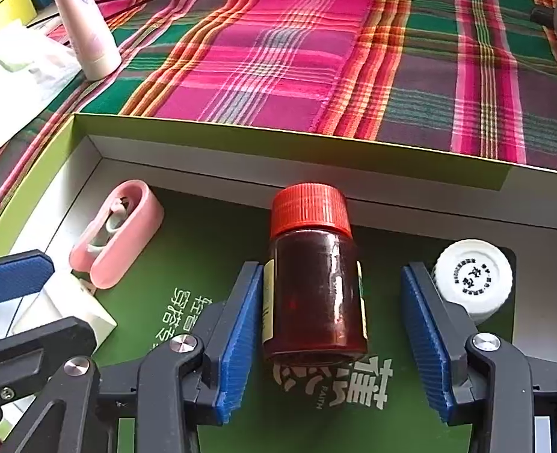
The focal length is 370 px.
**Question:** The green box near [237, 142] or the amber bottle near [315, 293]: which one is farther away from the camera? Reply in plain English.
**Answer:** From the camera's viewpoint, the farther of the green box near [237, 142] and the amber bottle near [315, 293] is the green box.

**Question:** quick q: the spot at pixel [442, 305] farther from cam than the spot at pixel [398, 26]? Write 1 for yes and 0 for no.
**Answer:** 0

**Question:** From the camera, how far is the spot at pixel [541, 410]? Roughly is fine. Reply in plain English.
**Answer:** The depth of the spot at pixel [541, 410] is 0.06 m.

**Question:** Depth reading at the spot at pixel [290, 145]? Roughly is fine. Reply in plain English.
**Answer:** The estimated depth of the spot at pixel [290, 145] from the camera is 0.13 m.

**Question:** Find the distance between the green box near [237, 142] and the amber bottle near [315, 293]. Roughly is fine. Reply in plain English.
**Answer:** In the real scene, the green box near [237, 142] and the amber bottle near [315, 293] are separated by 0.07 m, point to point.

